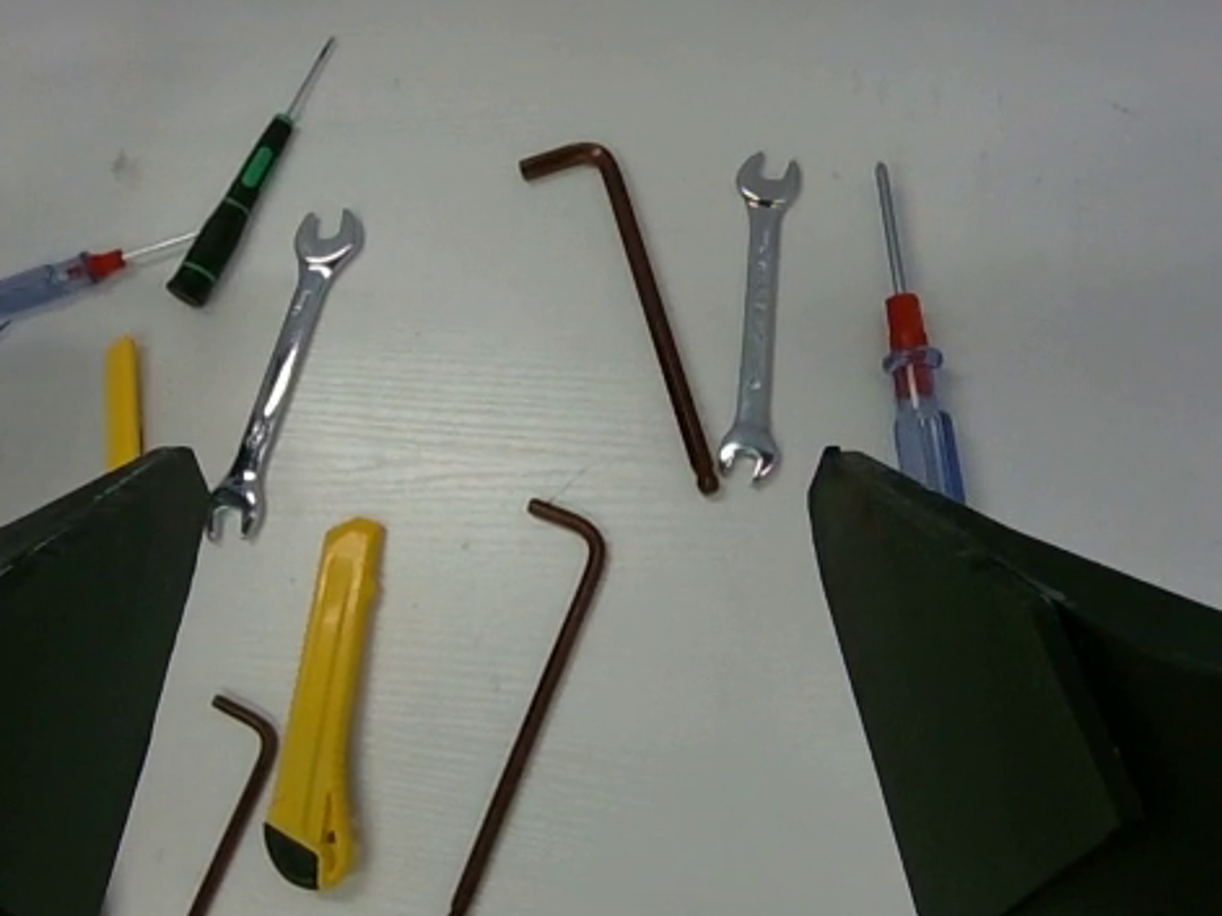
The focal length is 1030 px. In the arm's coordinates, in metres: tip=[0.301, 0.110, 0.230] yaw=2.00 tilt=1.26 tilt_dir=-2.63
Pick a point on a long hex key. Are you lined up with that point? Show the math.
Long hex key: pixel (546, 512)
Going straight down, the gripper lands at: (662, 637)
Error right in the picture ≈ -0.040 m
Error up in the picture ≈ 0.046 m
Picture right, in the arm's axes = (cos(yaw), sin(yaw)) = (cos(2.00), sin(2.00)) = (-0.416, 0.909)
Picture up, in the arm's axes = (-sin(yaw), cos(yaw)) = (-0.909, -0.416)
Move = error right × picture right + error up × picture up = -0.040 × (-0.416, 0.909) + 0.046 × (-0.909, -0.416) = (-0.025, -0.055) m
Target = tip + move = (0.301, 0.110) + (-0.025, -0.055) = (0.276, 0.055) m
Length of the move = √((-0.025)² + (-0.055)²) = 0.060 m
Lined up (within 0.02 m)? 0.060 ≥ 0.02, so no
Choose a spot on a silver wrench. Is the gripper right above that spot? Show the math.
Silver wrench: pixel (239, 494)
Going straight down, the gripper lands at: (662, 637)
Error right in the picture ≈ -0.164 m
Error up in the picture ≈ 0.059 m
Picture right, in the arm's axes = (cos(yaw), sin(yaw)) = (cos(2.00), sin(2.00)) = (-0.416, 0.909)
Picture up, in the arm's axes = (-sin(yaw), cos(yaw)) = (-0.909, -0.416)
Move = error right × picture right + error up × picture up = -0.164 × (-0.416, 0.909) + 0.059 × (-0.909, -0.416) = (0.015, -0.174) m
Target = tip + move = (0.301, 0.110) + (0.015, -0.174) = (0.316, -0.064) m
Length of the move = √(0.015² + (-0.174)²) = 0.175 m
Lined up (within 0.02 m)? 0.175 ≥ 0.02, so no
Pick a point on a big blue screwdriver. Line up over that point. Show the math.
Big blue screwdriver: pixel (927, 447)
Going straight down, the gripper lands at: (662, 637)
Error right in the picture ≈ 0.094 m
Error up in the picture ≈ 0.058 m
Picture right, in the arm's axes = (cos(yaw), sin(yaw)) = (cos(2.00), sin(2.00)) = (-0.416, 0.909)
Picture up, in the arm's axes = (-sin(yaw), cos(yaw)) = (-0.909, -0.416)
Move = error right × picture right + error up × picture up = 0.094 × (-0.416, 0.909) + 0.058 × (-0.909, -0.416) = (-0.092, 0.061) m
Target = tip + move = (0.301, 0.110) + (-0.092, 0.061) = (0.209, 0.171) m
Length of the move = √((-0.092)² + 0.061²) = 0.110 m
Lined up already (within 0.02 m)? 0.110 ≥ 0.02, so no
